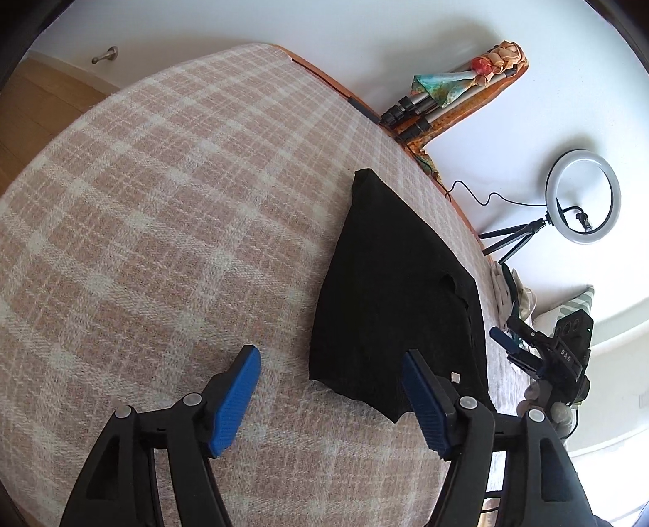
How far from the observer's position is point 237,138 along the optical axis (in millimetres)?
171

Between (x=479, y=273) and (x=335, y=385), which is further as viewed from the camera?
(x=479, y=273)

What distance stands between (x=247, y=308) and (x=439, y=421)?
102 millimetres

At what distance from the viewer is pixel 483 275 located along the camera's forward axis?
1.533 feet

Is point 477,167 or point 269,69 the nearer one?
point 269,69

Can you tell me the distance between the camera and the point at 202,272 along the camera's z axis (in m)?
0.118

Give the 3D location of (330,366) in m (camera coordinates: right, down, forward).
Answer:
(0.003, 0.056, 0.132)

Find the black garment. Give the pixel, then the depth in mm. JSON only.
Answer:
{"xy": [392, 293], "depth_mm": 185}

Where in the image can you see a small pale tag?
(454, 376)

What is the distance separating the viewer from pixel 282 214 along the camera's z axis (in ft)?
0.549

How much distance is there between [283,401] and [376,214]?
0.161 m

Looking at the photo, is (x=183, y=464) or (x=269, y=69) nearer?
(x=183, y=464)

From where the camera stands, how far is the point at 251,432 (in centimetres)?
9.8

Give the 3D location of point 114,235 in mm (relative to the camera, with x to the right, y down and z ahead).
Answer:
(-103, -16, 93)

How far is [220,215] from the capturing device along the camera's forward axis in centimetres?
13.7

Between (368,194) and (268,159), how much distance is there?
9.1 cm

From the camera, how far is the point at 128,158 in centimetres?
10.9

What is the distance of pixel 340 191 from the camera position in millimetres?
222

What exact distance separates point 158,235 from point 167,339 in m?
0.052
